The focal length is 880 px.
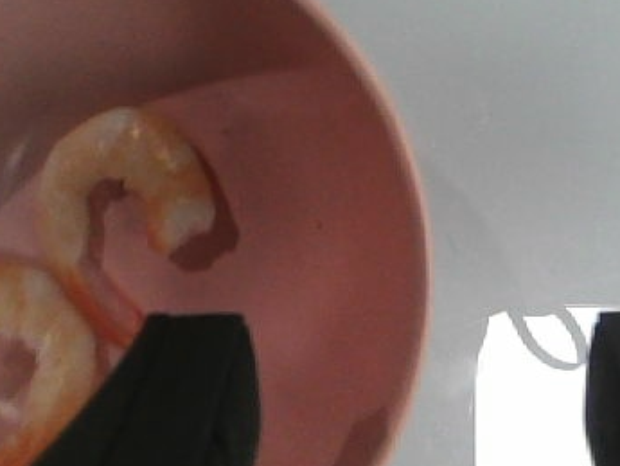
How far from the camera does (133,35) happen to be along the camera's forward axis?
0.659 feet

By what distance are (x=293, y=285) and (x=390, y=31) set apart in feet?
0.221

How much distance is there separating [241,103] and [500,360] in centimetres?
9.2

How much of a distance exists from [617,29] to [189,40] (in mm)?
105

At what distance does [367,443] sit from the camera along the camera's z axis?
17.0 cm

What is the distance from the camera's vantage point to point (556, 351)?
0.733ft

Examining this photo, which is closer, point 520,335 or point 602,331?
point 602,331

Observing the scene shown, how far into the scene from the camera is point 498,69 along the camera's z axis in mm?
216

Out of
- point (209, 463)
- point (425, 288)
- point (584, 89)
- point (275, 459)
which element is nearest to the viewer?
point (209, 463)

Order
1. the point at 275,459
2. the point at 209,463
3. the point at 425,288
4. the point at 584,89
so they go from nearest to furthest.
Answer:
the point at 209,463 < the point at 425,288 < the point at 275,459 < the point at 584,89

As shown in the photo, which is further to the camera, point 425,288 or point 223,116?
point 223,116

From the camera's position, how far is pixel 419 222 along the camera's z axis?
163 millimetres

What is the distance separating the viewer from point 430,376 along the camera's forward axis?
0.228 metres

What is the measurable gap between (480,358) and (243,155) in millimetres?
79

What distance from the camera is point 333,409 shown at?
0.616 ft

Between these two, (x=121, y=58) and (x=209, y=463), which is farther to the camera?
(x=121, y=58)

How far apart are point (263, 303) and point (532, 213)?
0.070 metres

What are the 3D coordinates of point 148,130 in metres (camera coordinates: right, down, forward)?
(-0.038, -0.024, 0.212)

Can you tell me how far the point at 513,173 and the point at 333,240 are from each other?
52mm

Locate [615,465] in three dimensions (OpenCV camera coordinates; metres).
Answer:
(0.035, 0.026, 0.102)

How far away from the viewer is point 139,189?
216 millimetres

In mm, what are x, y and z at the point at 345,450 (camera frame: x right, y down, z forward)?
(7, 41, 175)

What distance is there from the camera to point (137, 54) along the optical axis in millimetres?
206
